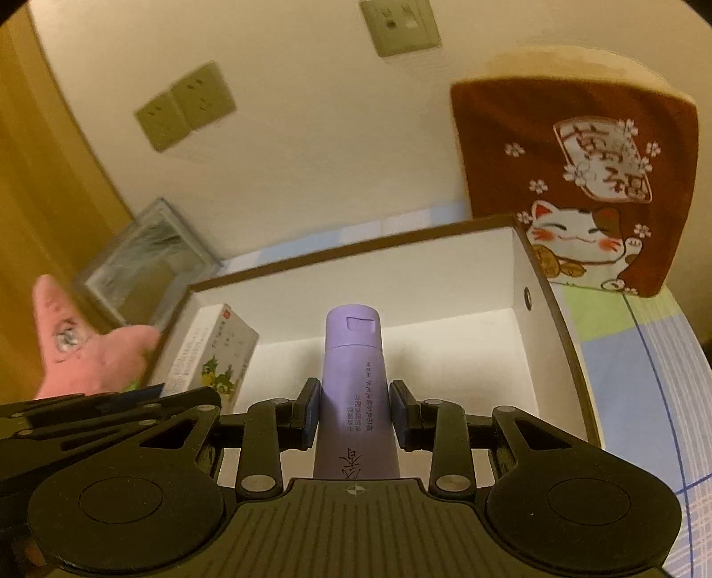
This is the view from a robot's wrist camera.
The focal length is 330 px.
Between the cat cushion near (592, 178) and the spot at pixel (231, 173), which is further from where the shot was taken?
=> the spot at pixel (231, 173)
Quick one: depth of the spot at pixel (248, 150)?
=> 45.2 cm
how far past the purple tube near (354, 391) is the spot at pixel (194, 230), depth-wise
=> 42.8 cm
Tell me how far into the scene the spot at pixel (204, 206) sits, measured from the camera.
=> 52.5 cm
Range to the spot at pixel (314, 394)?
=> 12.3 cm
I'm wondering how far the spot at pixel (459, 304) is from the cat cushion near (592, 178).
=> 18.4 cm
